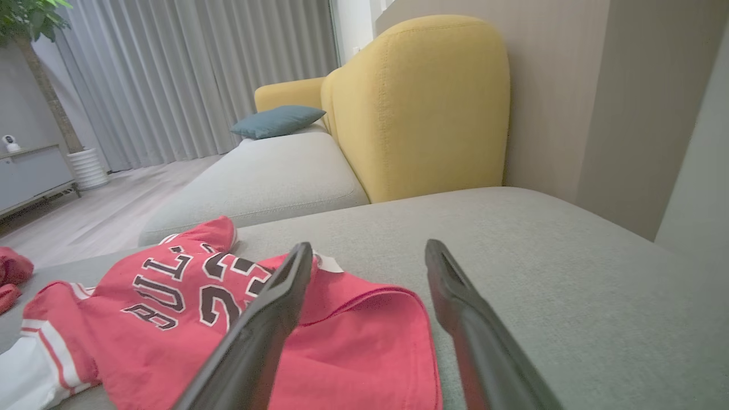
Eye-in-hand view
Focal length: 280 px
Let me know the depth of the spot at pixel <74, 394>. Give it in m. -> The camera is 0.210 meters from the spot at pixel <74, 394>.
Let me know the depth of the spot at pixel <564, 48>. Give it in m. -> The camera is 0.464 meters from the spot at pixel <564, 48>.
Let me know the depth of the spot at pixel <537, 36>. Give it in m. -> The camera is 0.510 meters from the spot at pixel <537, 36>.
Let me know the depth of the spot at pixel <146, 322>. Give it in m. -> The camera is 0.246 meters from the spot at pixel <146, 322>.
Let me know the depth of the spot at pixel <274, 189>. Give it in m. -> The camera is 0.706 meters from the spot at pixel <274, 189>.
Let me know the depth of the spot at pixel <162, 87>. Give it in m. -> The camera is 3.135 meters from the spot at pixel <162, 87>.
